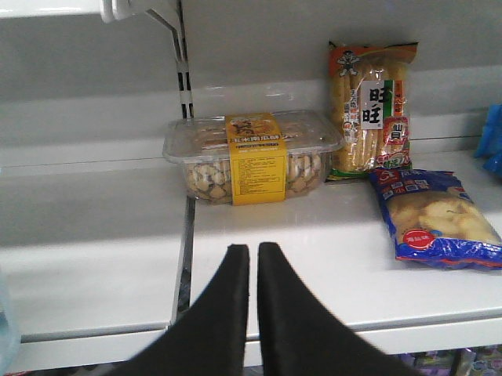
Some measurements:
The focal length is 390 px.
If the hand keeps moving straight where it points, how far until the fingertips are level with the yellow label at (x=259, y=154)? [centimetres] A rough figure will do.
approx. 36 cm
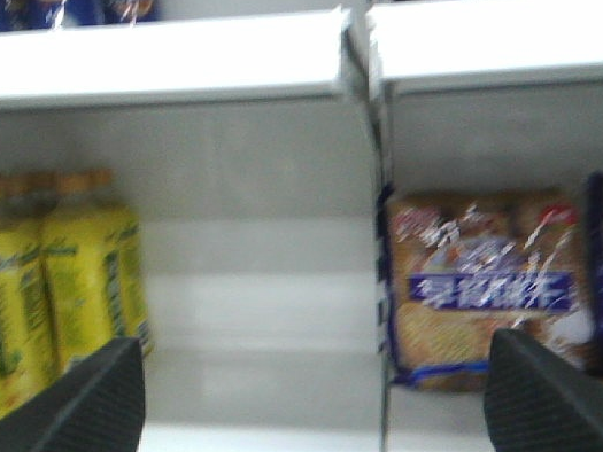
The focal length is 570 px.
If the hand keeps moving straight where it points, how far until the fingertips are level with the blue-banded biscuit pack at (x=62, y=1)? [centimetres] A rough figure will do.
approx. 39 cm
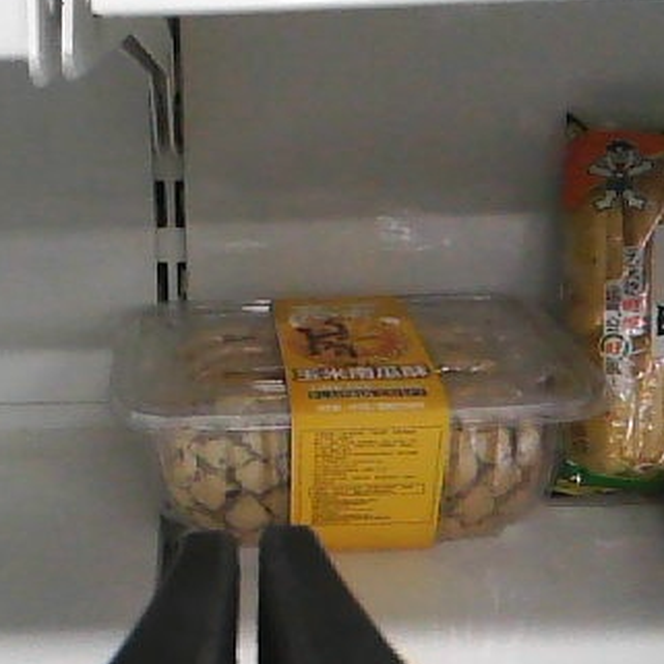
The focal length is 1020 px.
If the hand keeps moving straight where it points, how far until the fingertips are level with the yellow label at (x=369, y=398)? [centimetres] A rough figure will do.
approx. 33 cm
